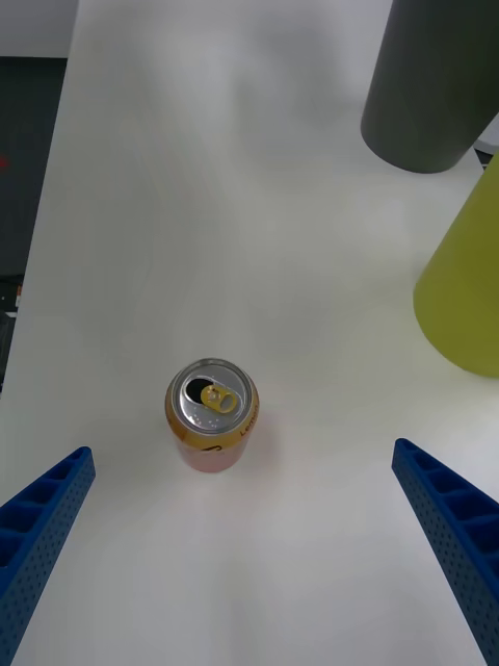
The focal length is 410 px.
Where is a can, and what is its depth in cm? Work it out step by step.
Location: (212, 414)
Edge pixels: (171, 430), (258, 396)
Span in pixels = √((258 - 171)² + (430 - 396)²) = 93 px
True span ≈ 6.4 cm
Distance = focal length × true span / span in pixels = 410 × 6.4 / 93 = 28.2 cm
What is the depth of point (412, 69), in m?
0.478
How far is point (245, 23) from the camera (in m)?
0.727
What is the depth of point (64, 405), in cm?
38.0
